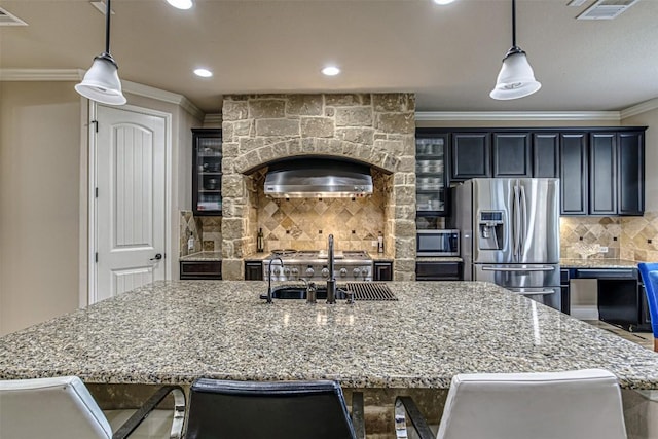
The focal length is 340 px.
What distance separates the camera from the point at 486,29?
2.41 m

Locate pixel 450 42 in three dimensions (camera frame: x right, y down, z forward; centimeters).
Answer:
(93, -136, 260)

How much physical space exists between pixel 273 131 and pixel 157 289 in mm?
2111

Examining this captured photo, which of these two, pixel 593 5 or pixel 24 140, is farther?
pixel 24 140

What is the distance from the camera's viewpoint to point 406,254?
370cm

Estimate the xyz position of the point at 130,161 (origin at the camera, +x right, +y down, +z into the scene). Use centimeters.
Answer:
(-202, -58, 344)

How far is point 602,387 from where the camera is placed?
2.67ft

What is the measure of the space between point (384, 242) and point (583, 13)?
2.82m

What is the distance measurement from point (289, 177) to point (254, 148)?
490 mm

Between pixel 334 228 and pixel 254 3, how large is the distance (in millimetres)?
2778

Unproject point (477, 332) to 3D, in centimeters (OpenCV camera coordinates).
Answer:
(59, 45, 134)

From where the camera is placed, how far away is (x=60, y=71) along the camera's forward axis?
10.3ft

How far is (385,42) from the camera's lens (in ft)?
8.45

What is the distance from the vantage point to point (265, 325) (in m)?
1.44

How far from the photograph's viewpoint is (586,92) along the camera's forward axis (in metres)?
3.65

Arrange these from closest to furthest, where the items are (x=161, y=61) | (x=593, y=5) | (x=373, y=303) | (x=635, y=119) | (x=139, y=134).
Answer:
(x=373, y=303)
(x=593, y=5)
(x=161, y=61)
(x=139, y=134)
(x=635, y=119)

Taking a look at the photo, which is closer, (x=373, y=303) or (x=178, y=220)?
(x=373, y=303)

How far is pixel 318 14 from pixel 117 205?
2.61 metres

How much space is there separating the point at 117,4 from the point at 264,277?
258cm

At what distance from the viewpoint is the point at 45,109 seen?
10.4ft

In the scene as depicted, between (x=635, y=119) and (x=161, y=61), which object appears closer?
(x=161, y=61)

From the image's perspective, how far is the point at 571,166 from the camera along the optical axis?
4.05 metres

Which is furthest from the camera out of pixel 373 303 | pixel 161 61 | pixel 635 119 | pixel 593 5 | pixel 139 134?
pixel 635 119
